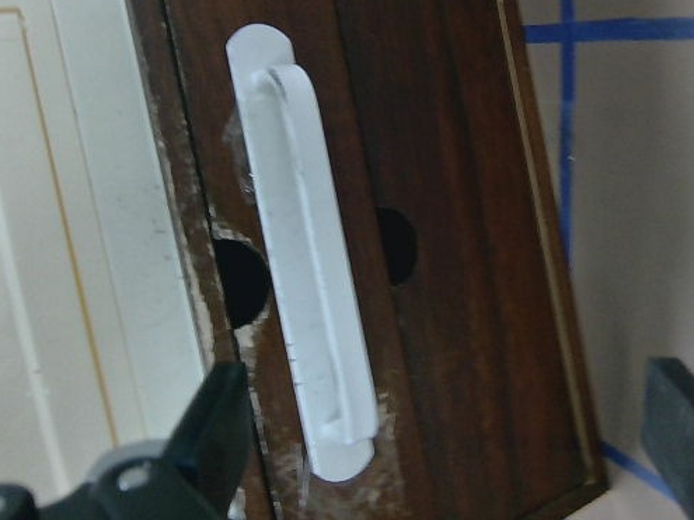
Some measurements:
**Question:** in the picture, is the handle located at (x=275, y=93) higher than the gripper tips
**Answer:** yes

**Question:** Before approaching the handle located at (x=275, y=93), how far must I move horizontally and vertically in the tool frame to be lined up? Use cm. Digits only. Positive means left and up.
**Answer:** (+6.6, +5.9)

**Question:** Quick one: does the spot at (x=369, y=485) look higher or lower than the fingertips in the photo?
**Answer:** lower

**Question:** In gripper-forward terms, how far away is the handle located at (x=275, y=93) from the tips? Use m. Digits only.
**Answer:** 0.132

